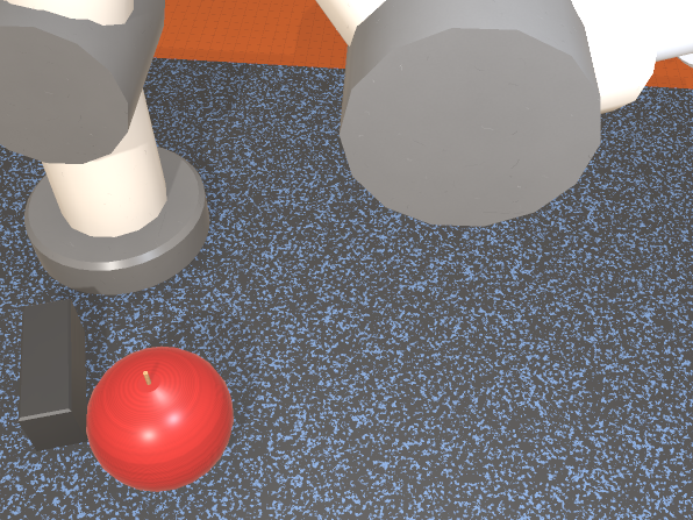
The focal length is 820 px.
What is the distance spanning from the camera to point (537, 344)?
1.841 feet

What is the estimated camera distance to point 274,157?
683mm

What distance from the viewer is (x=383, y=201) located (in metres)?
0.34

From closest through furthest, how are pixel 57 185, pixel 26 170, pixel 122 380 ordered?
pixel 122 380 < pixel 57 185 < pixel 26 170

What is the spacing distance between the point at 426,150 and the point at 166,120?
0.45 metres

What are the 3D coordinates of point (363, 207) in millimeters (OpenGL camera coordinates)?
(13, 41, -646)

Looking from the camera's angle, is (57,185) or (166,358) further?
(57,185)

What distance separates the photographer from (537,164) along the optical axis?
31.8cm

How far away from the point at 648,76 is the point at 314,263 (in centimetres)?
31.6

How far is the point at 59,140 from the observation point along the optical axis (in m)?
0.49

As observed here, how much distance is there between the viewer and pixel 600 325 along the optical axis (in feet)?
1.88

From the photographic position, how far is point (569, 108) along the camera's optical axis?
29.6cm

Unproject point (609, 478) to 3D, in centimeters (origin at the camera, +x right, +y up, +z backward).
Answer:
(16.1, -13.4, -49.7)

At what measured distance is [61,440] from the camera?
1.659 feet

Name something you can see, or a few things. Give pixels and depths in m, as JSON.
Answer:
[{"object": "block", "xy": [52, 376], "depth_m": 0.499}]

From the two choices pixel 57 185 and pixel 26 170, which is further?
pixel 26 170

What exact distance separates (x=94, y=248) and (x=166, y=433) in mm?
181

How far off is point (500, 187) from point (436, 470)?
0.768ft
